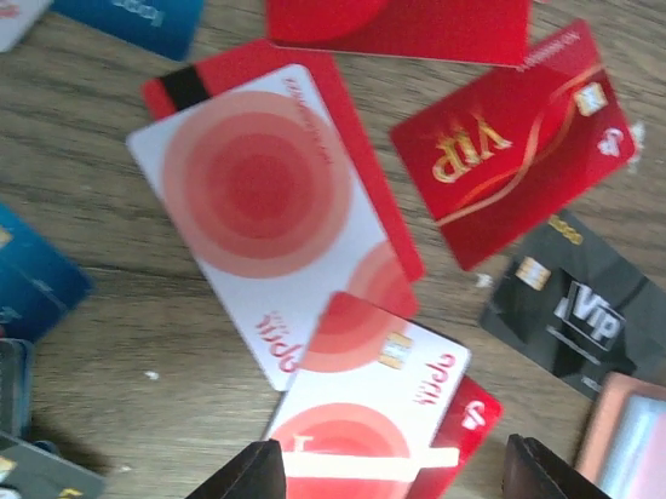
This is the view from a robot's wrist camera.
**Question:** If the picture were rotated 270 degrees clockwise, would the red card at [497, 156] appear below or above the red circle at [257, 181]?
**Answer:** above

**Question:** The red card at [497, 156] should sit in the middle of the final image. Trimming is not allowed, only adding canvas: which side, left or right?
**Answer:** right

